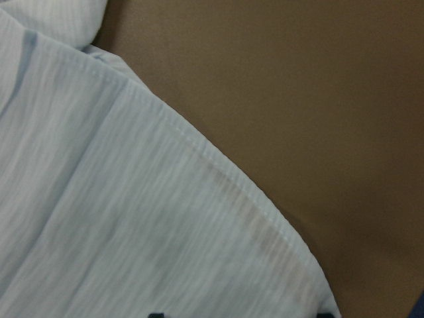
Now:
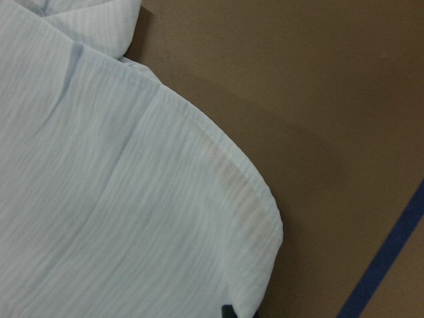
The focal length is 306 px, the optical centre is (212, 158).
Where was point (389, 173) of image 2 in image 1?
out of view
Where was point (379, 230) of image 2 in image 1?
out of view
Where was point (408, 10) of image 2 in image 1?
out of view
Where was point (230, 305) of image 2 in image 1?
out of view
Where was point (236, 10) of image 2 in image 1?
out of view
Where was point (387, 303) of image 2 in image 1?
out of view
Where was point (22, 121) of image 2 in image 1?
out of view
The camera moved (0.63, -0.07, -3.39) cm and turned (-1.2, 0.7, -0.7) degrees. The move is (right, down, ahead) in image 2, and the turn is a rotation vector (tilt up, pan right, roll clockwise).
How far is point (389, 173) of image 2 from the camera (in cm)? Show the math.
In image 1: out of view, so can't triangulate
Depth by eye ≈ 17.3 cm
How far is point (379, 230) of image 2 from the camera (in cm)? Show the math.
In image 1: out of view, so can't triangulate
Depth by eye ≈ 17.1 cm
